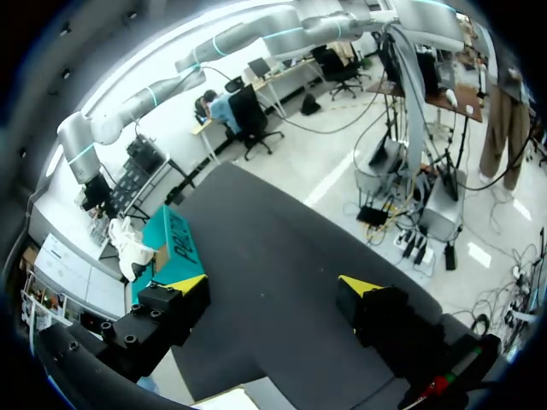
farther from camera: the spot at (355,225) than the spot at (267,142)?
No
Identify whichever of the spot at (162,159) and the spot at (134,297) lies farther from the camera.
The spot at (162,159)
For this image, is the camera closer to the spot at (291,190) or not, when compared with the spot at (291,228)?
No
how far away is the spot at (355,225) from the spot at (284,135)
188cm
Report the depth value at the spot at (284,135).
251cm
